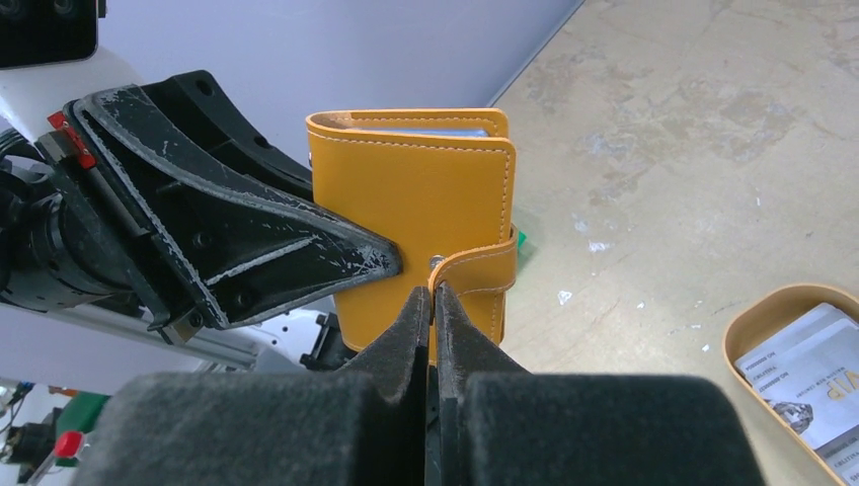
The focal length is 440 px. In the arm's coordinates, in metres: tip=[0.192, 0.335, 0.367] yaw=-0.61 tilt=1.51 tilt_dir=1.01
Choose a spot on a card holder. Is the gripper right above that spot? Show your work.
Card holder: at (412, 166)
Going straight down, the gripper lands at: (668, 448)
Offset right in the picture: about 0.008 m, ignoring height (the point only appears left of the landing spot because of the viewpoint)
Offset up in the picture: about 0.037 m
Picture right, in the arm's axes = (cos(yaw), sin(yaw)) = (cos(-0.61), sin(-0.61)) = (0.820, -0.573)
Picture up, in the arm's axes = (-sin(yaw), cos(yaw)) = (0.573, 0.820)
Move = offset right * picture right + offset up * picture up = 0.008 * (0.820, -0.573) + 0.037 * (0.573, 0.820) = (0.028, 0.026) m
Goal = tip + move = (0.192, 0.335) + (0.028, 0.026) = (0.220, 0.361) m
Distance to move = sqrt(0.028^2 + 0.026^2) = 0.038 m
Lined up (within 0.02 m)? 0.038 >= 0.02, so no
